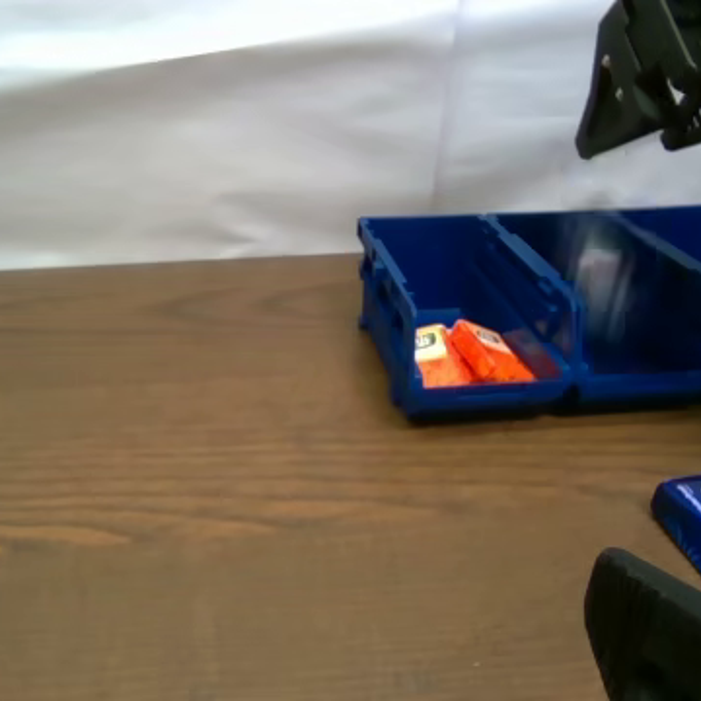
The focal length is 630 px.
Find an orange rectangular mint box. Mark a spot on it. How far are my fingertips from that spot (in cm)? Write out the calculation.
Where the fingertips would meet: pixel (270, 586), depth ≈ 9.6 cm
Orange rectangular mint box: pixel (497, 367), depth ≈ 38.5 cm
Ahead = object depth - fingertip depth = 38.5 - 9.6 = 28.9 cm
Right of the fingertips ≈ 14.0 cm
Down from the fingertips ≈ -2.7 cm
Total distance = √(ahead² + right² + down²) = √(28.9² + 14.0² + (-2.7)²) = 32.2 cm
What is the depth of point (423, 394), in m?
0.366
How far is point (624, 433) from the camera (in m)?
0.387
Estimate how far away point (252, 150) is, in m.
0.550
